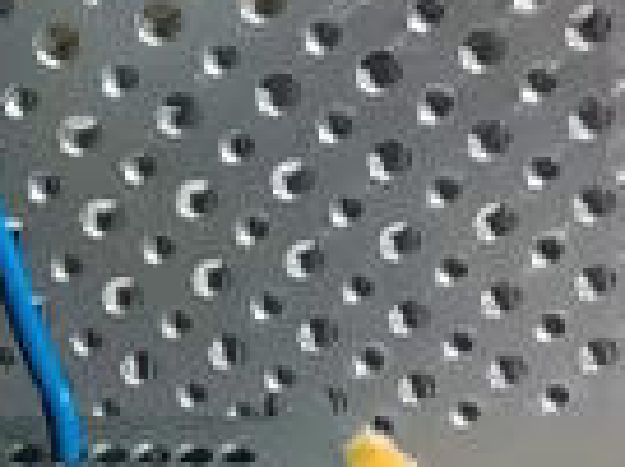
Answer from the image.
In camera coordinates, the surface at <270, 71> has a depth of 27.3 cm.
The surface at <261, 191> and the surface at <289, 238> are 1.3 cm apart.
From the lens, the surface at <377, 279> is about 30.3 cm away.
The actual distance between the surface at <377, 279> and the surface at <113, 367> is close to 6.0 cm.
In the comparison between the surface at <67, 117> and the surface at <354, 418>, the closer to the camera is the surface at <67, 117>.
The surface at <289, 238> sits 29.4 cm from the camera.
